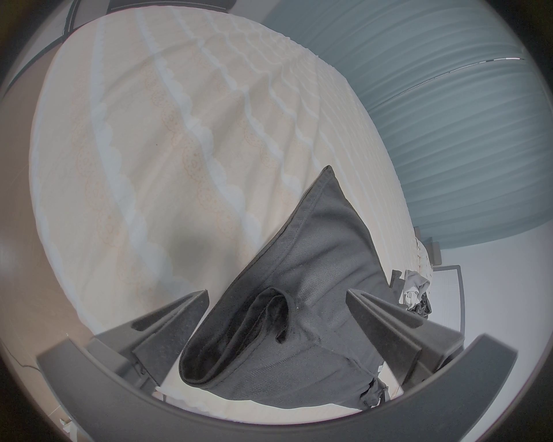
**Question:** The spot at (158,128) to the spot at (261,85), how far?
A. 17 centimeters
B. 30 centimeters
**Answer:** A

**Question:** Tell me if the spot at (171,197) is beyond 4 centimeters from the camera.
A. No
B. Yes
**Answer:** B

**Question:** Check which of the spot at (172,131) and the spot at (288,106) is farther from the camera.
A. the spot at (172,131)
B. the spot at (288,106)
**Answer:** B

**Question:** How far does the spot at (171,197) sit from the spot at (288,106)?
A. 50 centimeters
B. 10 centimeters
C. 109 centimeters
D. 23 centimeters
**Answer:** D

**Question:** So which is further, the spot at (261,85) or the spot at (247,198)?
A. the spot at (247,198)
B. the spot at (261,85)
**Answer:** B

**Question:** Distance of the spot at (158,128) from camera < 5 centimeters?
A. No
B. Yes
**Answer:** A

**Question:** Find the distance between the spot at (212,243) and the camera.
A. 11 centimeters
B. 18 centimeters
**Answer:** A

